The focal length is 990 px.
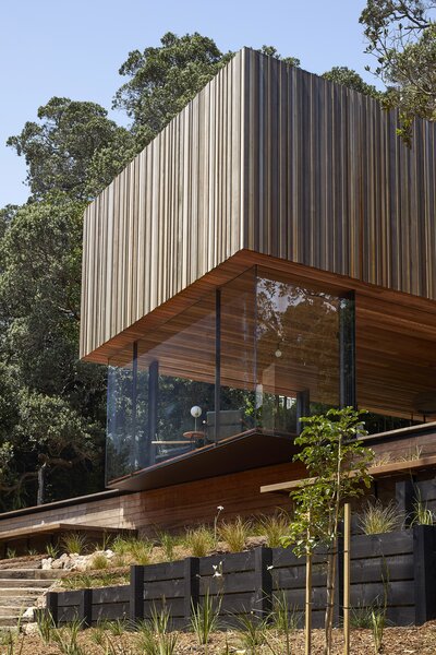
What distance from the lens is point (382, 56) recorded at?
6.34 m

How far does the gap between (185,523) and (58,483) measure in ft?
40.2

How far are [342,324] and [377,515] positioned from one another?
4.41 m

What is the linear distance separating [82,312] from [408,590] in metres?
9.04

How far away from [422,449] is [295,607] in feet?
10.3

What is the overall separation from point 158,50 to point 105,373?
11.7 meters

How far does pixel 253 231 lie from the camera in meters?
9.95

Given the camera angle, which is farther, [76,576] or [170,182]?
[170,182]

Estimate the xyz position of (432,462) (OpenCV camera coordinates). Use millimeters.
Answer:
(1607, 1010, 7418)

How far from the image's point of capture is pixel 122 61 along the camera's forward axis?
30.2m

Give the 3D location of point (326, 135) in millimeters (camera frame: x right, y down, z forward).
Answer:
(1191, -2102, 10859)

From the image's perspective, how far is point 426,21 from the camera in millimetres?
6117

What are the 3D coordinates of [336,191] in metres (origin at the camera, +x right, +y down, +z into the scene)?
(1.29, -1.48, 10.77)

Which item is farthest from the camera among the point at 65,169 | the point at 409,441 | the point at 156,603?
the point at 65,169

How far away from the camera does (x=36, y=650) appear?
7273 mm

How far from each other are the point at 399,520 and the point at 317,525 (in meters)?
1.22

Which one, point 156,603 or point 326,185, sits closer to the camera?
point 156,603

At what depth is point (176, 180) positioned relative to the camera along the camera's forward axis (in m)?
11.6

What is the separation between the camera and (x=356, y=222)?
10.9m

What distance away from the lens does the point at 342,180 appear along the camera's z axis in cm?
1087

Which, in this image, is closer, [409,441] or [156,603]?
[156,603]

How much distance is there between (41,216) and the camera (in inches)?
877

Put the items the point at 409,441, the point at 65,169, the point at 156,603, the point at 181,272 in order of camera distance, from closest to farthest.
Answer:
the point at 156,603
the point at 409,441
the point at 181,272
the point at 65,169
